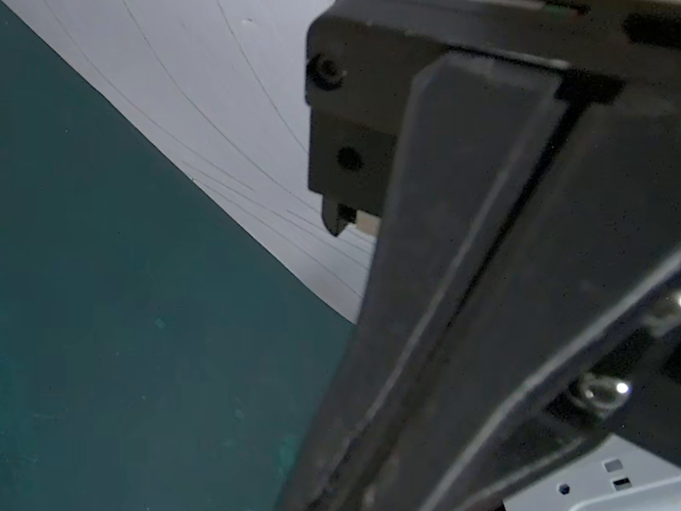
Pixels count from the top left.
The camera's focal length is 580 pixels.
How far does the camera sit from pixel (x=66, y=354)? Maybe 407 millimetres.
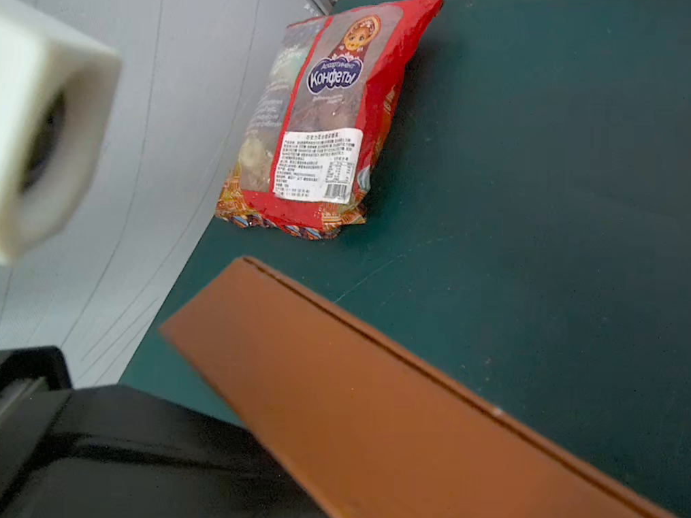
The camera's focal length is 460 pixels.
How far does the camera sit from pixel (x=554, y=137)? Maybe 338 millimetres.
